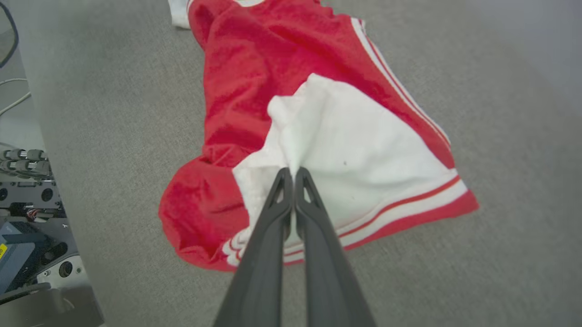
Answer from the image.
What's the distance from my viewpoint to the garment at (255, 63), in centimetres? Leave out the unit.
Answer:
18.0
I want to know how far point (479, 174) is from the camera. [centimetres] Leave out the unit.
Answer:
18.1
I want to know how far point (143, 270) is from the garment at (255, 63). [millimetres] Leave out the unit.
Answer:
195
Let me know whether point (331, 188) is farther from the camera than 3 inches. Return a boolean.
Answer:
True
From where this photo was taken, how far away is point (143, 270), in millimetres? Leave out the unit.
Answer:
179
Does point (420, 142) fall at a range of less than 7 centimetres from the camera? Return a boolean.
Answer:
False
